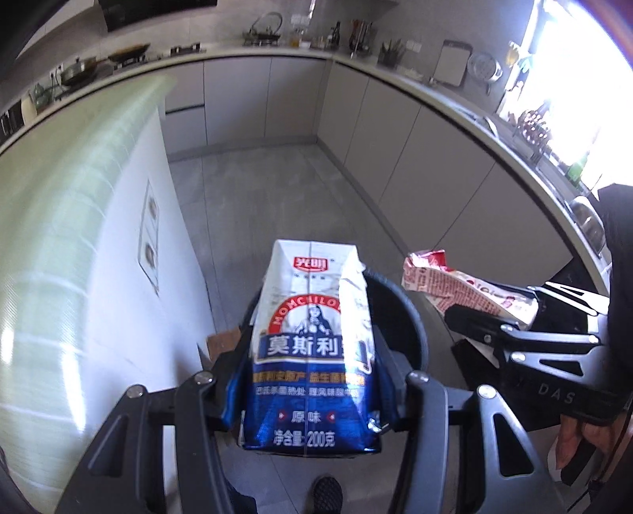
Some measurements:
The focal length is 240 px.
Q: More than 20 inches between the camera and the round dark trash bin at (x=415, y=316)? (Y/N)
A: N
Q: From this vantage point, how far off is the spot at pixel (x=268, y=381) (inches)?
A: 2.9 inches from the camera.
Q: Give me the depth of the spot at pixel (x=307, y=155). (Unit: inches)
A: 66.9 inches, roughly.
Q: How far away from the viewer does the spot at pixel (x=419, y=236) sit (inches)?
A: 42.7 inches from the camera.
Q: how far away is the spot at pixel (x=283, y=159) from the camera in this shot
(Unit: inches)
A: 63.6 inches or so.
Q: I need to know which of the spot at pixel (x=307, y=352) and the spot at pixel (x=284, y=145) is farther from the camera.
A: The farther one is the spot at pixel (x=284, y=145).
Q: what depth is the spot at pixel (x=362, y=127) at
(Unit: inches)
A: Roughly 47.5 inches.
